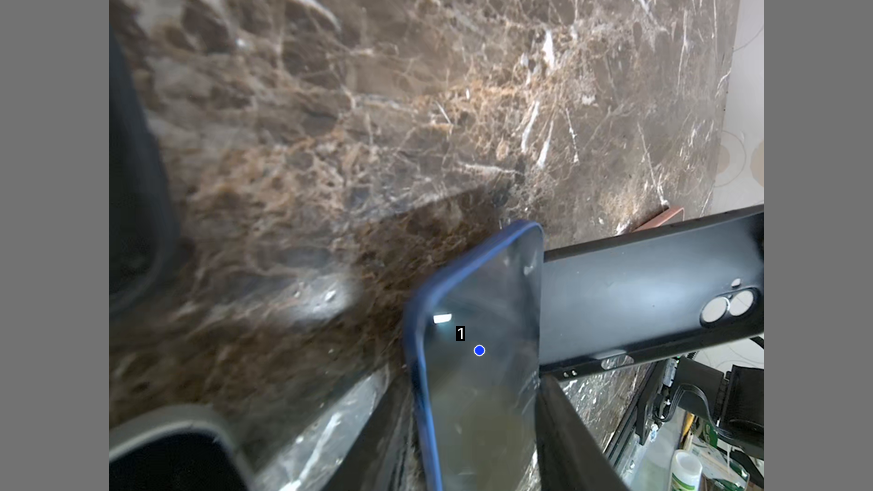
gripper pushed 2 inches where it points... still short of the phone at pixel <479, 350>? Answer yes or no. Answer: no
